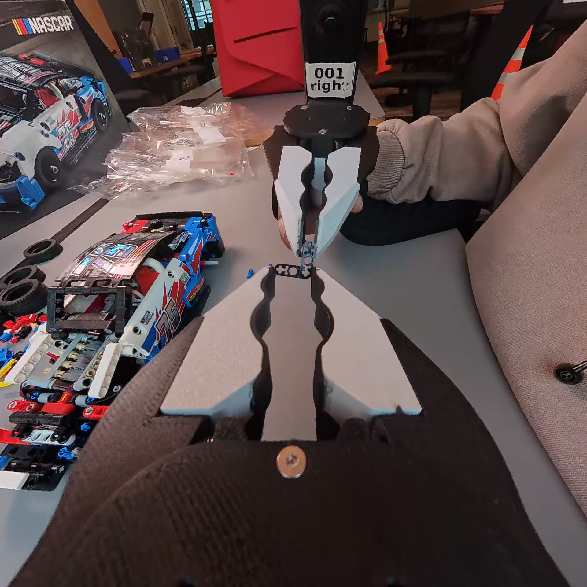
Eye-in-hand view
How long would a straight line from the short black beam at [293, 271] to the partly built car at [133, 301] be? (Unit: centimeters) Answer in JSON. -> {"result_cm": 15.5}
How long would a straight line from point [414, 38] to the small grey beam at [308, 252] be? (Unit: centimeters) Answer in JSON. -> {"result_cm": 481.8}
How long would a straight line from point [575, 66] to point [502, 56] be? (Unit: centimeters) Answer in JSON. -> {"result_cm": 93.3}
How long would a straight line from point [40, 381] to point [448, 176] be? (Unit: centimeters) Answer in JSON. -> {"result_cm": 44.0}
